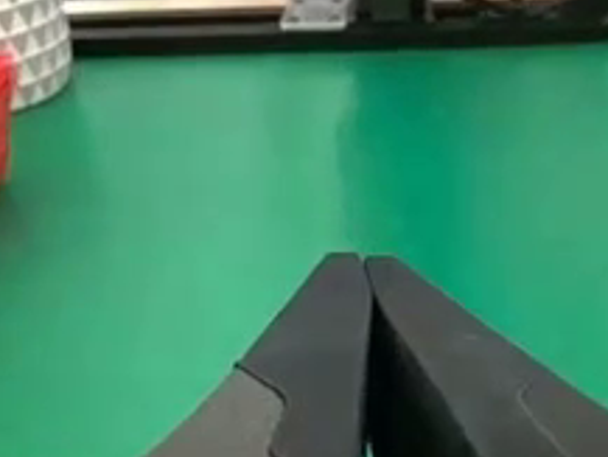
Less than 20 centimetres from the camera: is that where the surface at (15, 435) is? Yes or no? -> no
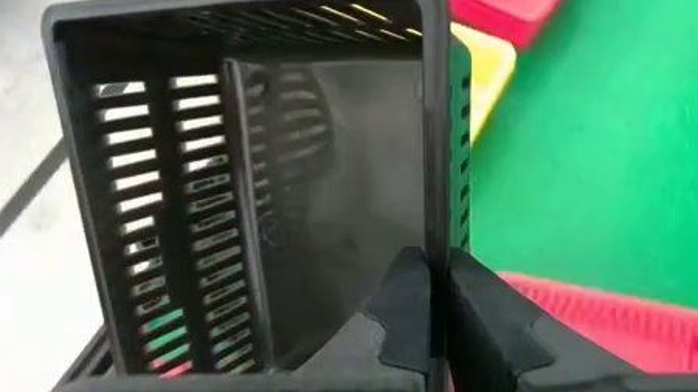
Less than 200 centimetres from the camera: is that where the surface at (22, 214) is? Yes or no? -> yes
